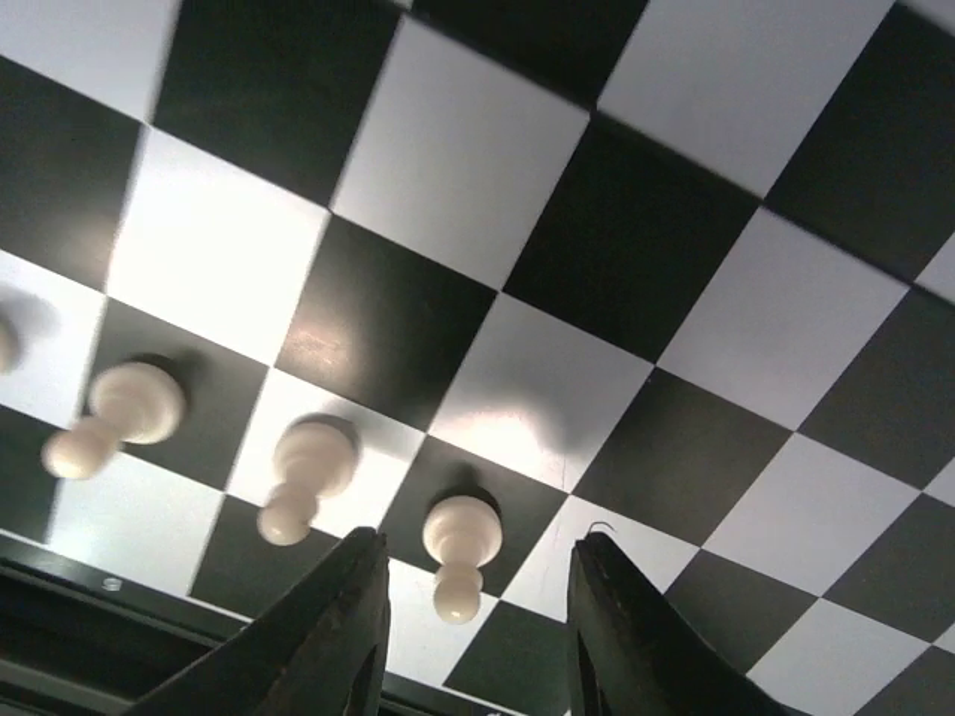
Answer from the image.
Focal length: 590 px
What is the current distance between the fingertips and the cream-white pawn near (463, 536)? My estimate: 1.8 cm.
